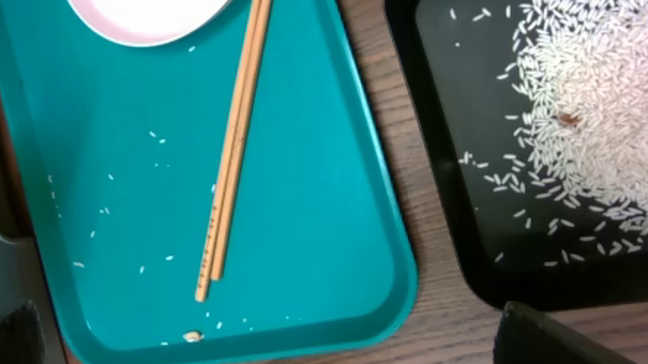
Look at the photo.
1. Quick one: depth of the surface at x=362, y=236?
Roughly 305 millimeters.
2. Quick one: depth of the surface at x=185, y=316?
Roughly 357 millimeters.
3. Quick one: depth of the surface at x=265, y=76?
Roughly 312 millimeters.
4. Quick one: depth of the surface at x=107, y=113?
Roughly 357 millimeters.
